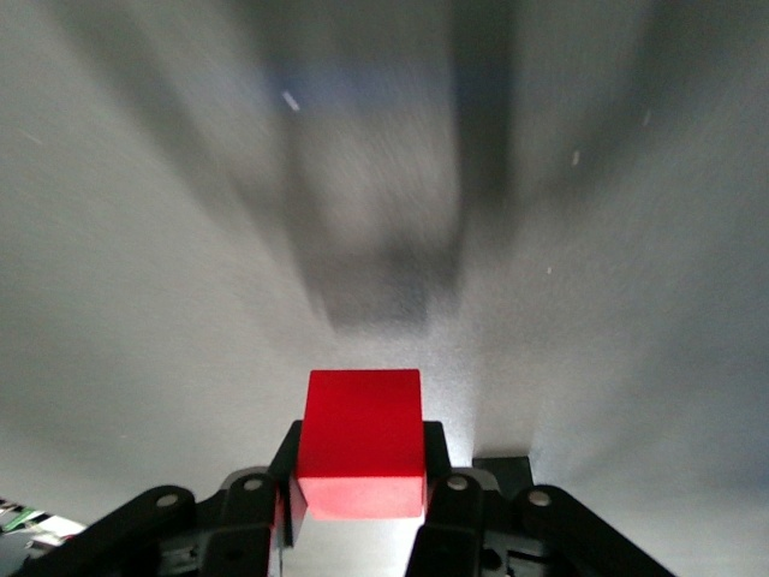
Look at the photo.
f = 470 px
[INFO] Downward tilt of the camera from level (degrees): 40
